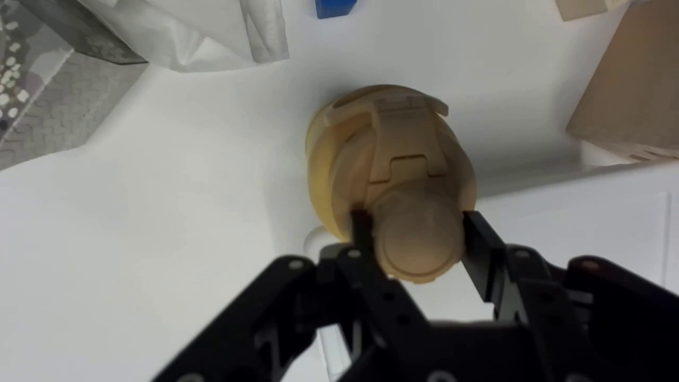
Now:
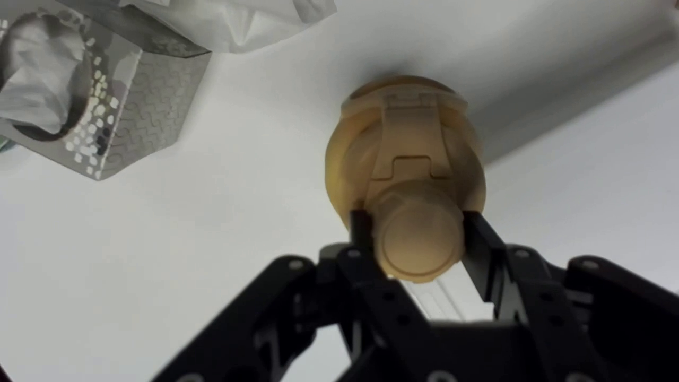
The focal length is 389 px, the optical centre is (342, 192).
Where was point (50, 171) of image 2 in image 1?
out of view
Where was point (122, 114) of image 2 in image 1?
[29, 110]
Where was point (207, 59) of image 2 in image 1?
[142, 69]
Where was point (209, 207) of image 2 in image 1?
[106, 221]
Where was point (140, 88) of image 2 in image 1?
[59, 86]
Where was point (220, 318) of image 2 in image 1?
on the gripper
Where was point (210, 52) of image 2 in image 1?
[147, 63]
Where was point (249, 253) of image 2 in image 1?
[140, 278]
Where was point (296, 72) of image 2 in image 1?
[235, 104]
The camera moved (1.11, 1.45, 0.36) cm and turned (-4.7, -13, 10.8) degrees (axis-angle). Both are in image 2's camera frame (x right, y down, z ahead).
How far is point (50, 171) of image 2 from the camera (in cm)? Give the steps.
Same point in image 1: out of view, so can't triangulate
Depth by eye ≈ 43.9 cm
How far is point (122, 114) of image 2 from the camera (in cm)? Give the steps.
Same point in image 1: (29, 110)
Lens distortion: small
With the camera's turn undone = (29, 110) rotated by (4.7, 13, -10.8) degrees = (140, 135)
Parallax in y = 135 − 114 = 21 px
Pixels from centre = 135 − 192 = -57 px
Depth = (focal length × move down − pixels from centre × move ahead) / parallax = (389 × 1.45 − (-57) × 0.36) / 21 = (564.05 − (-20.52)) / 21 = 584.57 / 21 = 27.8 cm
